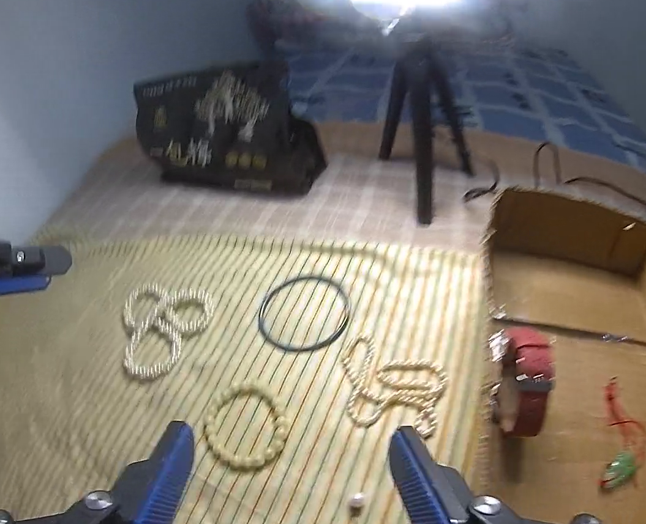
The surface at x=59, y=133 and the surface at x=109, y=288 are 14.3 in apart.
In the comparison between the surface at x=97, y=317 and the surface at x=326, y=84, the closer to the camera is the surface at x=97, y=317.
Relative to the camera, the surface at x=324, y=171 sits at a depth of 17.3 in.
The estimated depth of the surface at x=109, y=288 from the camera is 13.5 in.
